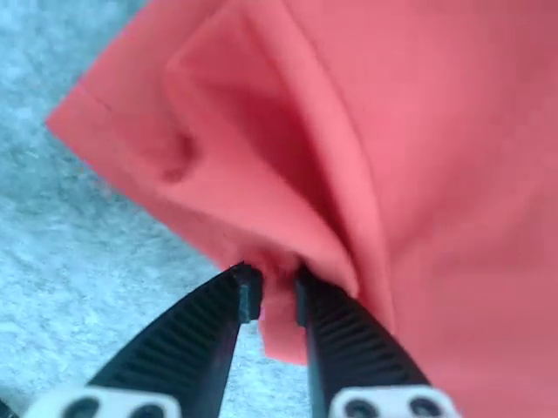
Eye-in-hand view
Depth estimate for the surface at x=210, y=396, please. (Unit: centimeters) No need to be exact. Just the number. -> 9
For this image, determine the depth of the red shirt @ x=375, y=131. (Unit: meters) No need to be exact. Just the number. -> 0.09
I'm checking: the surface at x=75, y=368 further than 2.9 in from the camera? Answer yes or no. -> yes
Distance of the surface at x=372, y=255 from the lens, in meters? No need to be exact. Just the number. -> 0.11
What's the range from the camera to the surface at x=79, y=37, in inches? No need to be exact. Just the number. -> 3
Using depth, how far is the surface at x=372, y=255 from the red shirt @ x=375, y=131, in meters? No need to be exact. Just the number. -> 0.04
